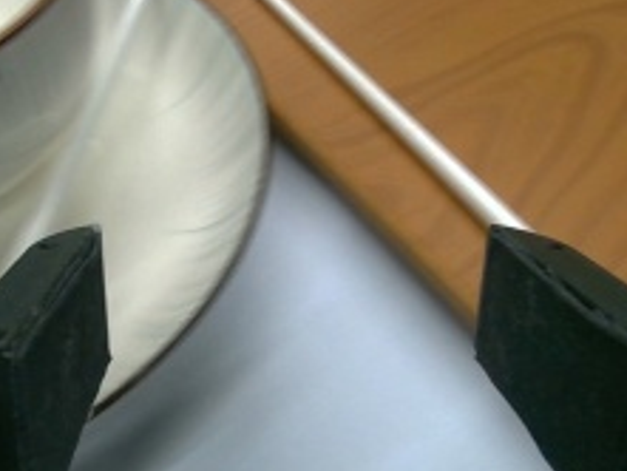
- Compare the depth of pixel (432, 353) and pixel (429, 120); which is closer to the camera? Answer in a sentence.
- Between pixel (432, 353) and pixel (429, 120), the one more in the foreground is pixel (432, 353).
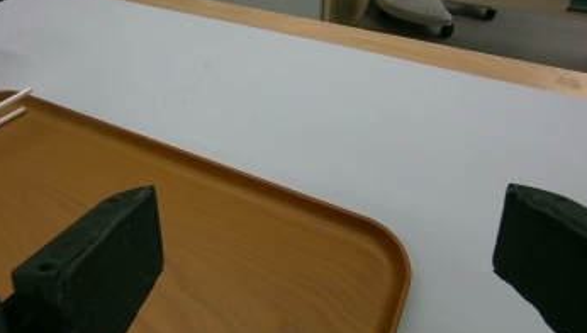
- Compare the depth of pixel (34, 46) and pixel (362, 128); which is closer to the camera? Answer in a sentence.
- Between pixel (34, 46) and pixel (362, 128), the one more in the foreground is pixel (362, 128).
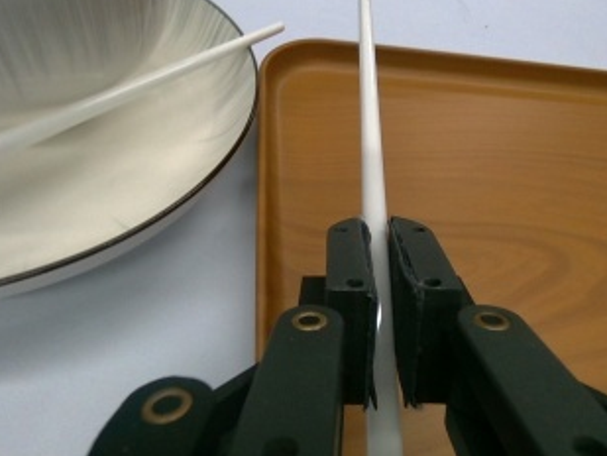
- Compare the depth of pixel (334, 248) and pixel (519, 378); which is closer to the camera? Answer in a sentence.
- Between pixel (334, 248) and pixel (519, 378), the one more in the foreground is pixel (519, 378).
